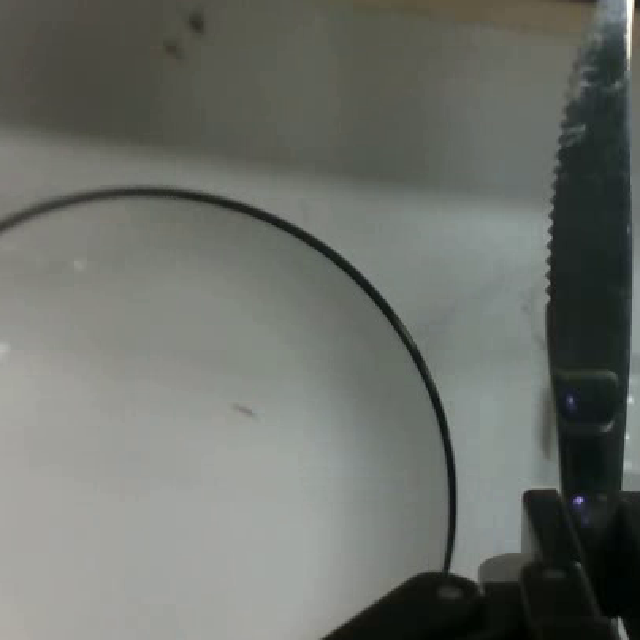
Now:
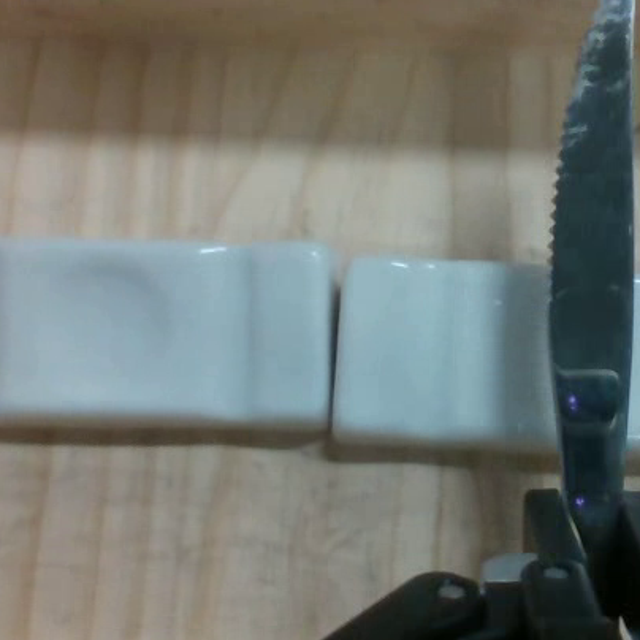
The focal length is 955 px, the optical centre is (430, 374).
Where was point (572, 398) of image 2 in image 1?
moved
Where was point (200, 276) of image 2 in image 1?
out of view
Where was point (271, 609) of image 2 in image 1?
out of view
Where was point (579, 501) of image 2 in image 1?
moved
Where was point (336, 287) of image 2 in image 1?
out of view
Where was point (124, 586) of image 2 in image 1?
out of view
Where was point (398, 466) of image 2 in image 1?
out of view
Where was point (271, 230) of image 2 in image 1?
out of view
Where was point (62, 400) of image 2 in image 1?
out of view
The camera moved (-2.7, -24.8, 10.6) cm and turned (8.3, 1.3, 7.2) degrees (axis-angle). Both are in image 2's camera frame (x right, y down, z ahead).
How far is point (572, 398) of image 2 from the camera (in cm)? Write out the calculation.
Same point in image 1: it moved, so can't triangulate
Depth ≈ 17.9 cm
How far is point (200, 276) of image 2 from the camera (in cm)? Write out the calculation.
Same point in image 1: out of view, so can't triangulate
Depth ≈ 23.2 cm
